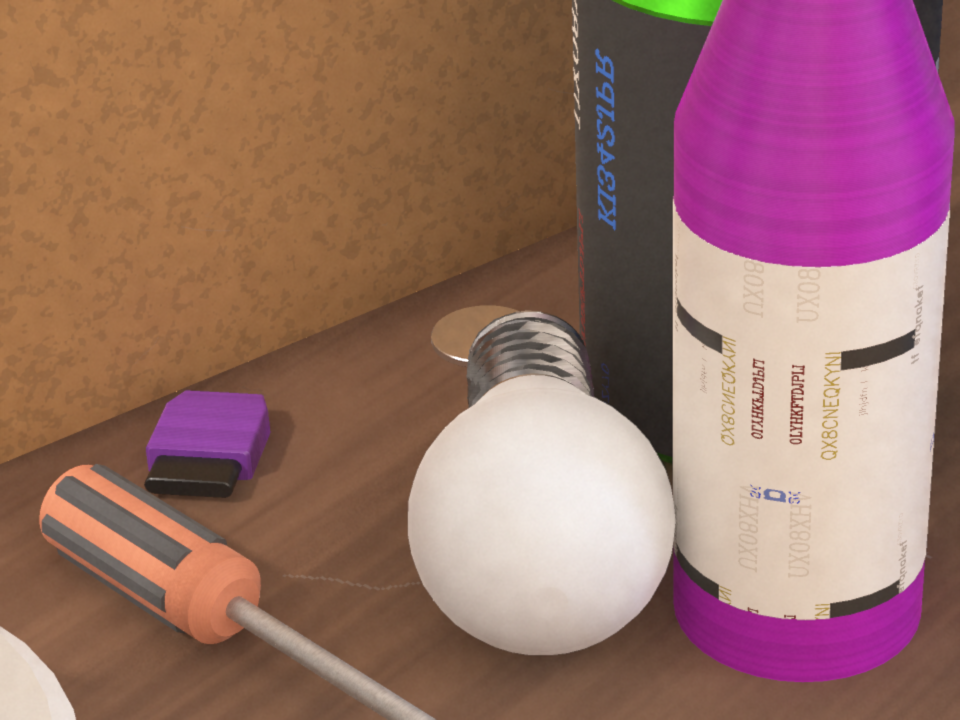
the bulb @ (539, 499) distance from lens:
443 millimetres.
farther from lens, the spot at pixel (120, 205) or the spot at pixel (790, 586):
The spot at pixel (120, 205).
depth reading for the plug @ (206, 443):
525 millimetres.
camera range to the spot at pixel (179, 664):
475 millimetres.
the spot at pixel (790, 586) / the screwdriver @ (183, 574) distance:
115 millimetres.
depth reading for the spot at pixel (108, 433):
544 millimetres.
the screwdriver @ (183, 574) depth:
471 millimetres.
